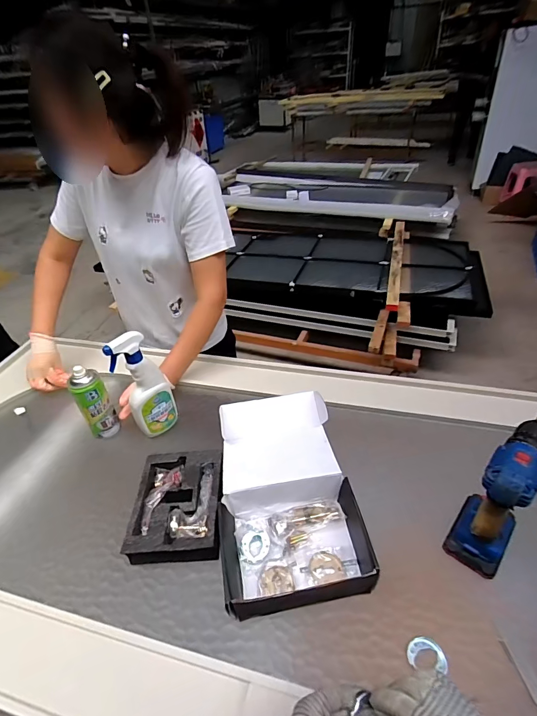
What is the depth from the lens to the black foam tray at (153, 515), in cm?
68.5
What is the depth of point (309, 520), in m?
0.660
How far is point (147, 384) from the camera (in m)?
0.766
